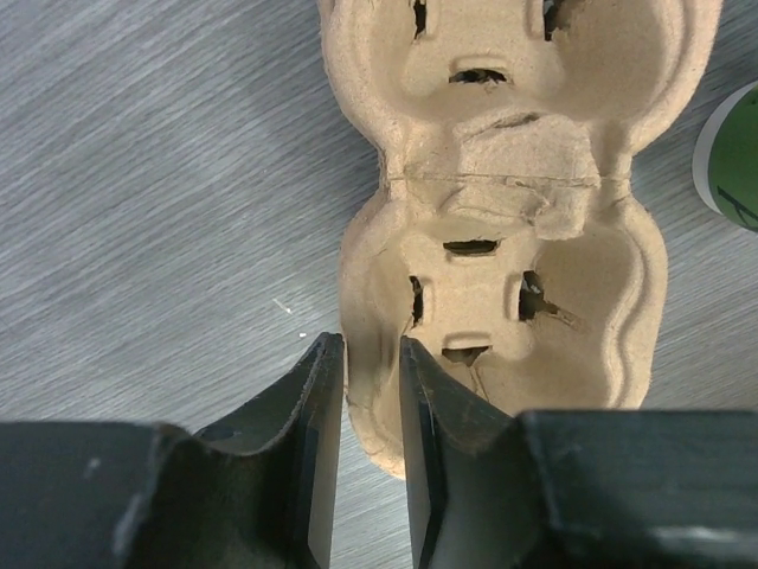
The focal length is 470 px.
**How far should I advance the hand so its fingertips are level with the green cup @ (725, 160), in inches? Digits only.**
3

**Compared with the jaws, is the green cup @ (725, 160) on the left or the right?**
right

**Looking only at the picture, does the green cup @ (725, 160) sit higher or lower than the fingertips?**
higher

